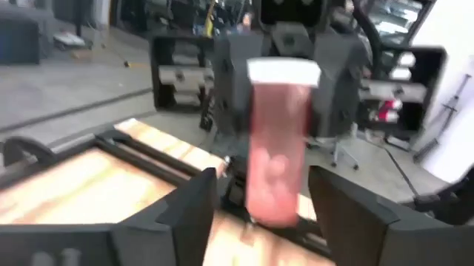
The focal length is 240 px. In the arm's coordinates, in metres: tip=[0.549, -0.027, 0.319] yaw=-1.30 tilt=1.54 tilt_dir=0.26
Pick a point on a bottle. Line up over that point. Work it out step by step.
Bottle: at (278, 148)
Spot straight below the gripper: (261, 177)
Gap right in the picture ≈ 0.000 m
Gap up in the picture ≈ -0.008 m (measured in the arm's xy plane; from this camera angle, the point appears above the landing spot)
Picture right, in the arm's axes = (cos(yaw), sin(yaw)) = (cos(-1.30), sin(-1.30)) = (0.267, -0.964)
Picture up, in the arm's axes = (-sin(yaw), cos(yaw)) = (0.964, 0.267)
Move = gap right · picture right + gap up · picture up = 0.000 · (0.267, -0.964) + (-0.008) · (0.964, 0.267) = (-0.008, -0.002) m
Target = tip + move = (0.549, -0.027) + (-0.008, -0.002) = (0.541, -0.029) m
Length of the move = √((-0.008)² + (-0.002)²) = 0.008 m
Lined up to begin with (within 0.02 m)? 0.008 < 0.02, so yes
